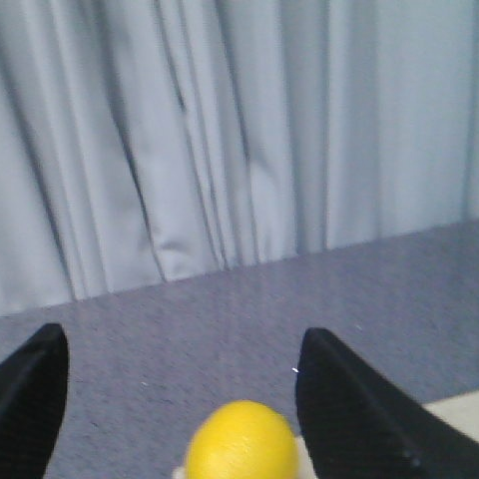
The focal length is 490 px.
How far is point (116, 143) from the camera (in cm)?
61.2
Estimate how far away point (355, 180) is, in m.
0.719
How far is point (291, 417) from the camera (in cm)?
42.9
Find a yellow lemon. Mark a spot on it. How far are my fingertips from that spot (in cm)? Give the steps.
Where the fingertips would meet: at (185, 359), depth ≈ 11.6 cm
Yellow lemon: at (244, 441), depth ≈ 30.9 cm
Forward = object depth - fingertip depth = 30.9 - 11.6 = 19.3 cm
Right of the fingertips ≈ 3.6 cm
Down from the fingertips ≈ 10.5 cm
Straight-line distance = √(forward² + right² + down²) = √(19.3² + 3.6² + 10.5²) = 22.3 cm
